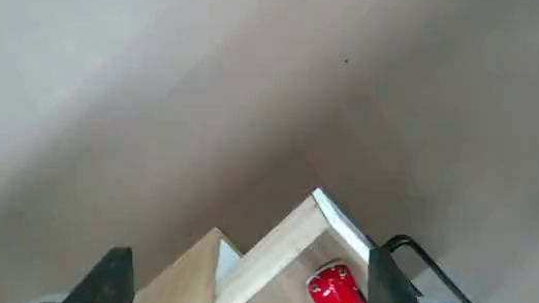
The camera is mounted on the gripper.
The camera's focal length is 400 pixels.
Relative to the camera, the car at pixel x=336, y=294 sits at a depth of thirty-eight centimetres.
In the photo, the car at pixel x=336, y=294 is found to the right of the gripper.
